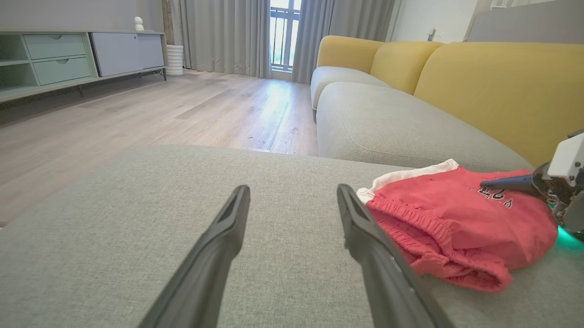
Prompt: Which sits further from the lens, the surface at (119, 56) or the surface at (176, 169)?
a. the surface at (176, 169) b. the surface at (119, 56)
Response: b

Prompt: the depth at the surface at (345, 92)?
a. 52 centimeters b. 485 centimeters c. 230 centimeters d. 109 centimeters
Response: d

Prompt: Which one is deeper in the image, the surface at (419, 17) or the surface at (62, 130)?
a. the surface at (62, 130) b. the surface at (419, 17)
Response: b

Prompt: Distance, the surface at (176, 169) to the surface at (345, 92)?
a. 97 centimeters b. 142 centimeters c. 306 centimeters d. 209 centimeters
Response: a

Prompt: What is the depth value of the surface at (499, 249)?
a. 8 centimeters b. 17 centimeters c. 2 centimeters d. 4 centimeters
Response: b

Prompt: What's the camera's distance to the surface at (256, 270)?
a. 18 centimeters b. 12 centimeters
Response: a

